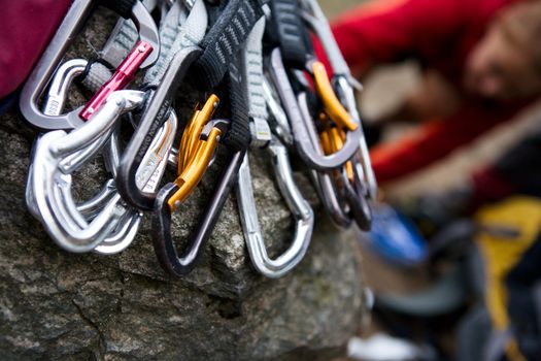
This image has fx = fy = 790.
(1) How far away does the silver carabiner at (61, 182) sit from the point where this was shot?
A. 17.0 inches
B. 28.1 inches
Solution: A.
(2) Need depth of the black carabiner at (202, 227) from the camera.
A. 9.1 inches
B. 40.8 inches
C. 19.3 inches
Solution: C.
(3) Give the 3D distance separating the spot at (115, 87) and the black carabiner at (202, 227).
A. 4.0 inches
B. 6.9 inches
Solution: A.
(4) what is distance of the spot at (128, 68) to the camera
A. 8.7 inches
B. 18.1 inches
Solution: B.
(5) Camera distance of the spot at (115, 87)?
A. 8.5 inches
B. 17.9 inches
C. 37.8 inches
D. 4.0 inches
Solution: B.
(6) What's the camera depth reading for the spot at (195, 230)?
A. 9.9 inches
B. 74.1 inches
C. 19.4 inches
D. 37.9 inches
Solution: C.
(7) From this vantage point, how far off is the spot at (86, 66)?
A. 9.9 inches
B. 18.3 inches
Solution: B.
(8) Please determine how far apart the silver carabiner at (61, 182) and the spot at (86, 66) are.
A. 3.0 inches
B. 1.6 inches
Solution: A.
